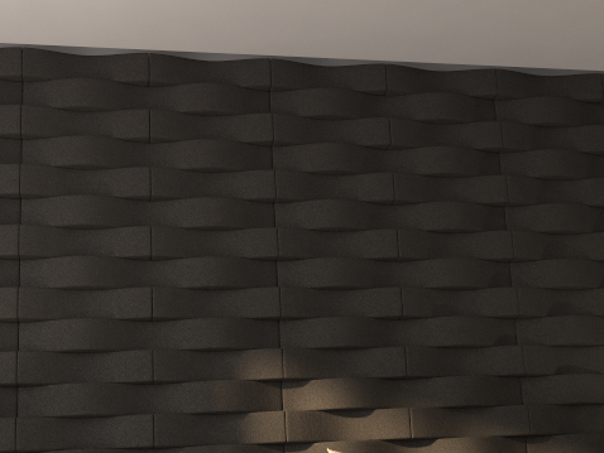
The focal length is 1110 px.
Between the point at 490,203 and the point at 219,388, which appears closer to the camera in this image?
the point at 219,388

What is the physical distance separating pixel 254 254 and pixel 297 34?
0.73 m

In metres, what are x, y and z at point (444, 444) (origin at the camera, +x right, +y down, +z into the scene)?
(0.45, 0.70, 3.49)

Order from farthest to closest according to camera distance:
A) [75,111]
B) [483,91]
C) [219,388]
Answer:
[483,91]
[75,111]
[219,388]

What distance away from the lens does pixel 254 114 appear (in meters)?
3.73

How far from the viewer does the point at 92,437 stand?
3346 millimetres

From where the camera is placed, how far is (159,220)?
3599 mm

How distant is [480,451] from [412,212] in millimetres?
828

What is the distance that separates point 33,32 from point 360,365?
1.47m

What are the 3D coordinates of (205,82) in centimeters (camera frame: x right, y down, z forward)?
(-32, -48, 377)

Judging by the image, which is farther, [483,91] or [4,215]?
[483,91]

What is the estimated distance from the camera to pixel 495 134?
3849mm

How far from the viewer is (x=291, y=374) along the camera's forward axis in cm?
347

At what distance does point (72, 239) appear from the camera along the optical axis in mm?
3526

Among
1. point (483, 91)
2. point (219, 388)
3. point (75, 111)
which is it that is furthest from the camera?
point (483, 91)

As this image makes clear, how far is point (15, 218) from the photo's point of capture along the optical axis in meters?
3.53

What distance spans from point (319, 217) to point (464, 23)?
79 centimetres

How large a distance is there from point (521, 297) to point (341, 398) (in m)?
0.71

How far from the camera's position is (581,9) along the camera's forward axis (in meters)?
3.56

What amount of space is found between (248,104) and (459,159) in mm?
737

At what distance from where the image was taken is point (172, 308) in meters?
3.48

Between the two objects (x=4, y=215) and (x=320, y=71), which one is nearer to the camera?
(x=4, y=215)

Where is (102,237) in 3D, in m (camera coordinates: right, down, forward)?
(-0.62, 0.04, 3.54)
